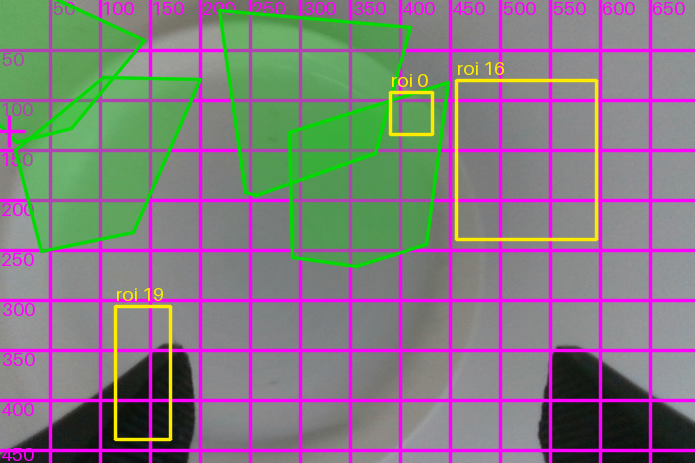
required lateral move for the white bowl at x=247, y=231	left
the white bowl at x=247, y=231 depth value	24.7 centimeters
